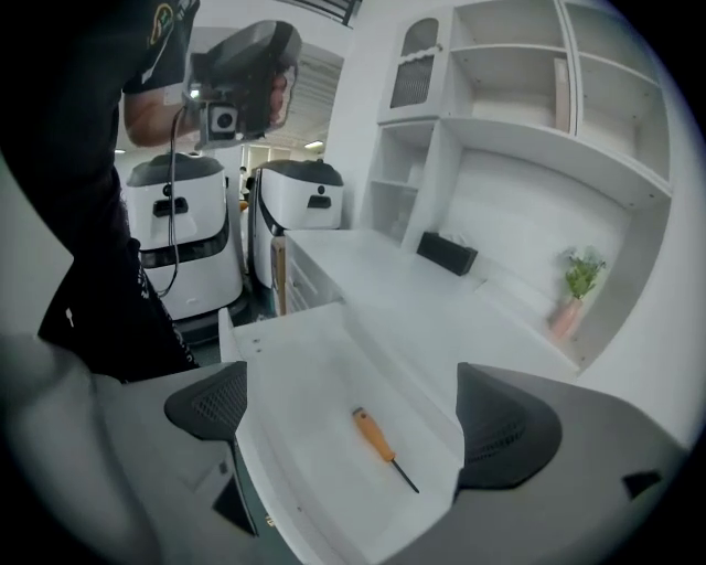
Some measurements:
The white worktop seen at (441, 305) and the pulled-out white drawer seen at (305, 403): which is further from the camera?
white worktop
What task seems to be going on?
Handling a tool at a drawer
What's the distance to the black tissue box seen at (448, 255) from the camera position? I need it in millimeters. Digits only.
537
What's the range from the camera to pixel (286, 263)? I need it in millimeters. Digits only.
656
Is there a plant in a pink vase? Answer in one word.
Yes
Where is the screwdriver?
The screwdriver is in the open white drawer.
